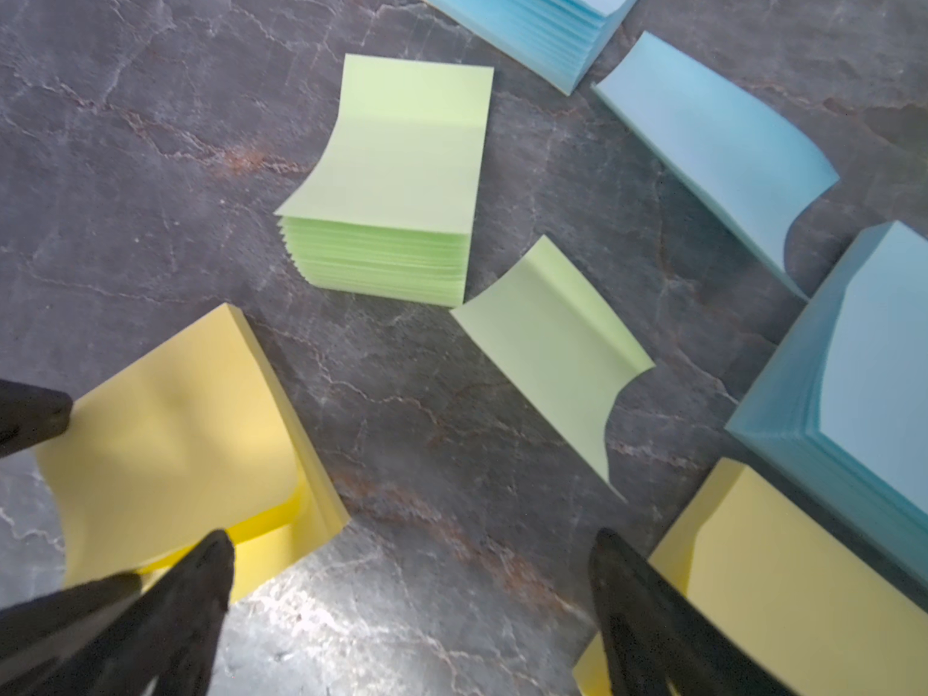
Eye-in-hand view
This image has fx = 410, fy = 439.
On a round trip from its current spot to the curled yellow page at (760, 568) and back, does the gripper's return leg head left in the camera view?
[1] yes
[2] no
1
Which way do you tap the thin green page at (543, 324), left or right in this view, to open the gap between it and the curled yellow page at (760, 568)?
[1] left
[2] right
1
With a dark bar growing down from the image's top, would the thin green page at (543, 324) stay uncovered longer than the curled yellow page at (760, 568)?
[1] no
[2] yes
1
